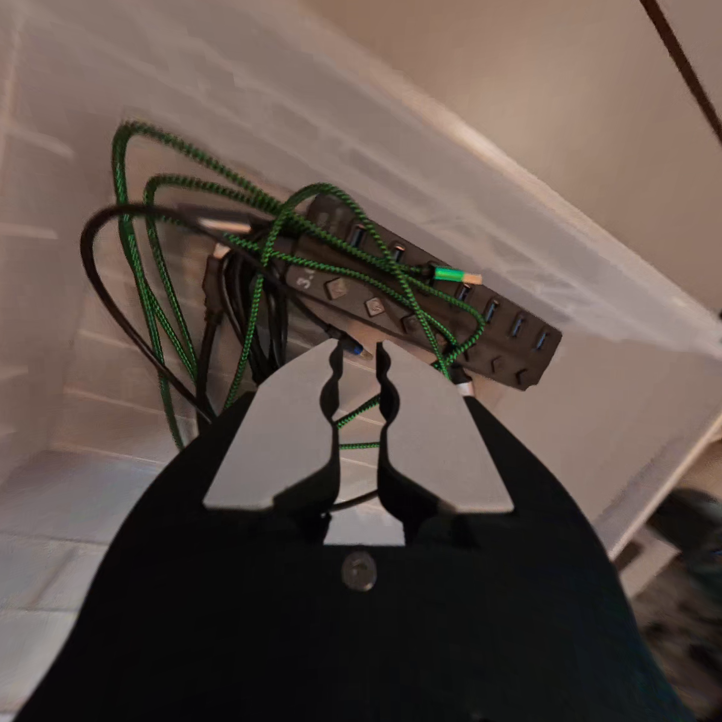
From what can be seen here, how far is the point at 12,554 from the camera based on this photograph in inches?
4.96

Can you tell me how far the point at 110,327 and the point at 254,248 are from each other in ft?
0.31

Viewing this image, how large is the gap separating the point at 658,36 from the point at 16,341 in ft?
1.19

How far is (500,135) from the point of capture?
171 mm

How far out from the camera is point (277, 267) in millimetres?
142

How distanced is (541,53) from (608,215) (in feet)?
0.34

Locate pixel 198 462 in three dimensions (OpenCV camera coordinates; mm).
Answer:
(-39, 24, 73)

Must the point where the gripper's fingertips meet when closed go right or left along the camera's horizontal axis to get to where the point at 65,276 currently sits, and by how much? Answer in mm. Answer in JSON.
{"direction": "left", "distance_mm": 132}

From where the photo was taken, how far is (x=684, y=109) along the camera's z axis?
0.19m

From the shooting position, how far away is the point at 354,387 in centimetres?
20.0

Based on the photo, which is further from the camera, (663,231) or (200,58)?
(663,231)

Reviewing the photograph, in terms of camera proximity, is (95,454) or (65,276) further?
(95,454)

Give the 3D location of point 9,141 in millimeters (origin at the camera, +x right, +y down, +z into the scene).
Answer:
(-109, -68, 94)

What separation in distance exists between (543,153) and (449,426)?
0.19m

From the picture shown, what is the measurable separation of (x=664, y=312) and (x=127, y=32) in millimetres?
193

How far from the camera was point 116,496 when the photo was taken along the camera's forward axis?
16.5 centimetres

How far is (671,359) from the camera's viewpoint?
0.15 m

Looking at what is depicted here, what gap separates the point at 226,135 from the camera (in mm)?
121

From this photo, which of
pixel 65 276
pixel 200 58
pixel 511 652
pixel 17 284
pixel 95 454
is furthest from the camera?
pixel 95 454

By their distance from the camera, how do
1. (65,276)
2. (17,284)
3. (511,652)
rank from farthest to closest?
(65,276) → (17,284) → (511,652)

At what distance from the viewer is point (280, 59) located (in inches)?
2.74

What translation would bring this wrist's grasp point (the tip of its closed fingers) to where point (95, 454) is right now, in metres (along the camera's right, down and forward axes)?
(-0.155, 0.062, 0.031)

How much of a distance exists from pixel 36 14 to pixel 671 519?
0.53 m

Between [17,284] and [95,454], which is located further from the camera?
[95,454]

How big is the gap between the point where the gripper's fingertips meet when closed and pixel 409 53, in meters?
0.15

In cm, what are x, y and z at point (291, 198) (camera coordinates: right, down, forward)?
(-2.7, -6.4, 11.9)

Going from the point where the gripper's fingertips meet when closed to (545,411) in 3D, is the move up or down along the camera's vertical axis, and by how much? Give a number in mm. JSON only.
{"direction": "down", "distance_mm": 40}
